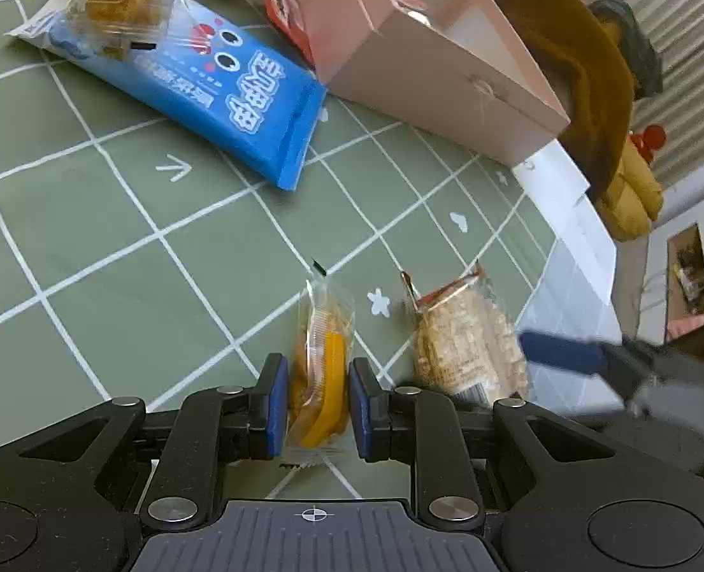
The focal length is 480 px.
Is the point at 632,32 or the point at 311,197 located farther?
the point at 632,32

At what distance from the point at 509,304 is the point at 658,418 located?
14.1 centimetres

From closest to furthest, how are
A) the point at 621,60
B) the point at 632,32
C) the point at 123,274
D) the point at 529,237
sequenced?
1. the point at 123,274
2. the point at 529,237
3. the point at 621,60
4. the point at 632,32

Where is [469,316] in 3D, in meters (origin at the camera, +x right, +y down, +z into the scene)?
(0.057, 0.015, 0.227)

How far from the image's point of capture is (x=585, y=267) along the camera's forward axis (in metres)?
0.41

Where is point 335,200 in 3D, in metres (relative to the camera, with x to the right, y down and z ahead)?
(-0.008, -0.042, 0.231)

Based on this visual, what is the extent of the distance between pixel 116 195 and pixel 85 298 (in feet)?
0.14

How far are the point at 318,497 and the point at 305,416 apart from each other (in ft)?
0.15

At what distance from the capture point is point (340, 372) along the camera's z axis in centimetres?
14.6

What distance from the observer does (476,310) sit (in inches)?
9.13

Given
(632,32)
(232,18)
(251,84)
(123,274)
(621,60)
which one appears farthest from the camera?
(632,32)

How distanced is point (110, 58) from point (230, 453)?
0.532ft

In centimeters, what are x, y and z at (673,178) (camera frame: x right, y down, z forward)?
(324.4, -100.0, 389.5)

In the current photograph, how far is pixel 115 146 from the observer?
0.550 feet

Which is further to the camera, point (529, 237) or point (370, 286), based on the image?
point (529, 237)

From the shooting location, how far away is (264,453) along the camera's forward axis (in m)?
0.10

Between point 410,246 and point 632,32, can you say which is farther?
point 632,32

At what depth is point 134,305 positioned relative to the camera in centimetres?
14.9

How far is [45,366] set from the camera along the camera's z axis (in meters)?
0.12

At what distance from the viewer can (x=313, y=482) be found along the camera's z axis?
164 mm

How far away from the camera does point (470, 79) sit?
276 millimetres

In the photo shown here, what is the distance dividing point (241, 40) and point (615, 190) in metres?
1.98

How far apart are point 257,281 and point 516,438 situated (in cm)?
12.6
